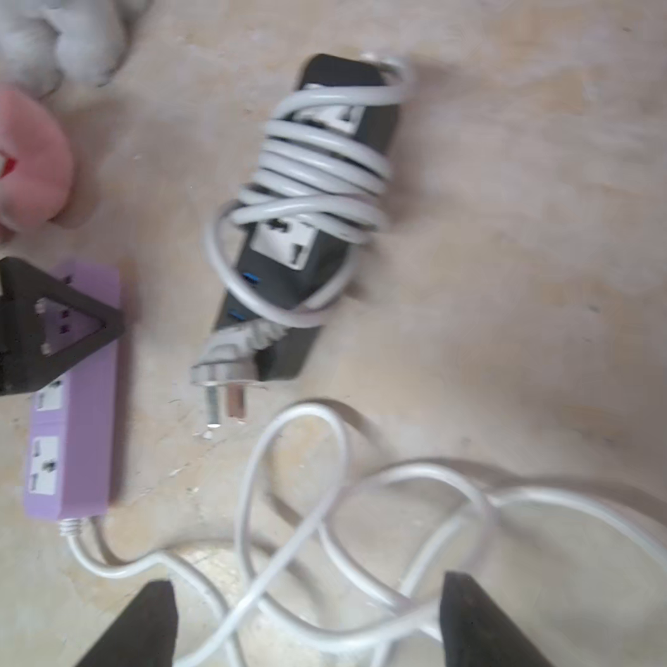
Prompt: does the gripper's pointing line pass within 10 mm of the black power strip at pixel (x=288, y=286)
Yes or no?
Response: No.

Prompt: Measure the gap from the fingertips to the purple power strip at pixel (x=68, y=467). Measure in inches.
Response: 9.0 in.

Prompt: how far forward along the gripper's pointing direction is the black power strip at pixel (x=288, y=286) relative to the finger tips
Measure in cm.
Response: 16.1 cm.

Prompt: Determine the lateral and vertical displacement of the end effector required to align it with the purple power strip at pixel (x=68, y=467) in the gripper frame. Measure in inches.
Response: 5.9 in left, 3.2 in down.

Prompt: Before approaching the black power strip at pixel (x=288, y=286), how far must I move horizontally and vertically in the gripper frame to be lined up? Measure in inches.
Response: 0.4 in left, 1.0 in up.

